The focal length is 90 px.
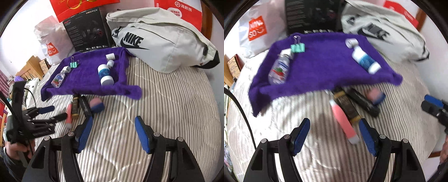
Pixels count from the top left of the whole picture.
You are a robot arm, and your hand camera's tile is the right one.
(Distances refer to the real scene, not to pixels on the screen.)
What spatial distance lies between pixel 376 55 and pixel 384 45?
0.287 ft

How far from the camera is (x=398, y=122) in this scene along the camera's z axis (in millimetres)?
158

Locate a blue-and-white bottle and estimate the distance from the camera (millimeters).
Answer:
(366,61), 186 millimeters

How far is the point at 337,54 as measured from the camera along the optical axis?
0.228 metres

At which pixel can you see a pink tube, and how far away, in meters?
[343, 119], 0.143 meters

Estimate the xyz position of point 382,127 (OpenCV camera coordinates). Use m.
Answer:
(0.099, 0.063, 0.150)

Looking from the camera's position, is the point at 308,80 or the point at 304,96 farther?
the point at 304,96

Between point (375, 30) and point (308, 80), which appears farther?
point (375, 30)

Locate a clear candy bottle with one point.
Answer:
(279, 70)

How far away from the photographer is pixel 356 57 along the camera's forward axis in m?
0.201

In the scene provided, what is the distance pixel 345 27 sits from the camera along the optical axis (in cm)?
27.7

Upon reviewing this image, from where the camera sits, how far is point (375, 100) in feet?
0.529

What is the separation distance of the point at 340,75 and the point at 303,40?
0.208 meters

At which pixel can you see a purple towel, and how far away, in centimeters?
[322, 67], 19.8 centimeters

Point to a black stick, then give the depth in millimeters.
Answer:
(364, 102), 160 millimeters

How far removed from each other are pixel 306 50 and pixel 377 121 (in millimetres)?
270

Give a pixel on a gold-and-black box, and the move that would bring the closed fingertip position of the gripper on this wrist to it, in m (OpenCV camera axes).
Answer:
(345, 105), offset (0.021, -0.020, 0.025)

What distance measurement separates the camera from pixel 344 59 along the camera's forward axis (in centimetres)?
22.0

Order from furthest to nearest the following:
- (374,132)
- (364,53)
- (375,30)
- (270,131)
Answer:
(375,30) > (364,53) > (270,131) > (374,132)

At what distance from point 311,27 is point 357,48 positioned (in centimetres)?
21.9

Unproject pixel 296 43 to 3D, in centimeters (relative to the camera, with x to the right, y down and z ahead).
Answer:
(-11.7, -16.1, 20.4)

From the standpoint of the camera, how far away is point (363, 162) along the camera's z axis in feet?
0.380

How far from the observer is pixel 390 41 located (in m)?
0.207
